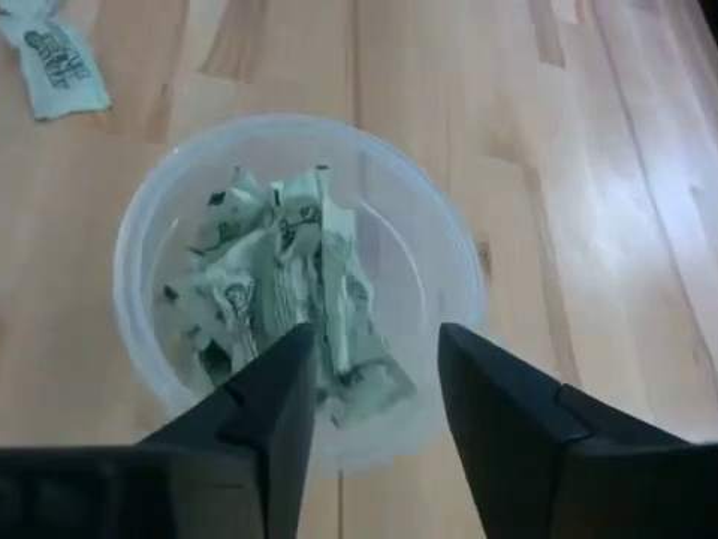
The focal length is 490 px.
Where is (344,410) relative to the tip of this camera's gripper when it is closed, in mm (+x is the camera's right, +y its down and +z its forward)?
(-11, 24, 36)

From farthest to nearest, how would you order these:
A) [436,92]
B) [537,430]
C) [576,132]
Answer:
[576,132] > [436,92] > [537,430]

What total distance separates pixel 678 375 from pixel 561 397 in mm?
262

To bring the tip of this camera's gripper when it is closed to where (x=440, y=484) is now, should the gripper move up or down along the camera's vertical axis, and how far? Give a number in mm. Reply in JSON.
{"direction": "down", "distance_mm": 75}

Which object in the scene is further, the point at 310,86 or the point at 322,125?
the point at 310,86

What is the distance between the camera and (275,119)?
0.15 m

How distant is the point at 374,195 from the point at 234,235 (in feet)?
0.17

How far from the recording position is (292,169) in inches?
6.46

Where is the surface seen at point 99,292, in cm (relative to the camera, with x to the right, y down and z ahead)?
(-10.6, 0.9, 19.6)

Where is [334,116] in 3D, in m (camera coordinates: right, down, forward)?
(-0.014, -0.085, 0.271)

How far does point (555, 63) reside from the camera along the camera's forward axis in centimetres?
35.7

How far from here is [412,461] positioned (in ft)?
0.70

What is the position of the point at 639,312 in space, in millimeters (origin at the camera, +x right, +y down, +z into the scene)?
(164, 25, 290)

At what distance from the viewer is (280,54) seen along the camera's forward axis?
276 mm

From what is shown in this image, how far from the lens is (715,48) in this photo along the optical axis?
0.44 metres

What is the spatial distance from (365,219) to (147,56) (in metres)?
0.16

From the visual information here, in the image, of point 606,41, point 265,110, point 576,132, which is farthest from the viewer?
point 606,41

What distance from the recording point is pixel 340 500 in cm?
19.7

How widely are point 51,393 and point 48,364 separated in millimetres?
11

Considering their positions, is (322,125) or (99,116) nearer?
(322,125)

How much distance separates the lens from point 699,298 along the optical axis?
1.023 ft

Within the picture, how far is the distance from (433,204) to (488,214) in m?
0.13

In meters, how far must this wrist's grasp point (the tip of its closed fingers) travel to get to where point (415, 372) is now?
0.05

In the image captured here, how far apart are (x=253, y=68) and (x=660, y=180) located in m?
0.28

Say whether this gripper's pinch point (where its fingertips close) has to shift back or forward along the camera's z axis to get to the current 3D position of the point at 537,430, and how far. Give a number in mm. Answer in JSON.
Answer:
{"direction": "back", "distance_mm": 44}

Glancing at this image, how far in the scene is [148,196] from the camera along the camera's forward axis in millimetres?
130
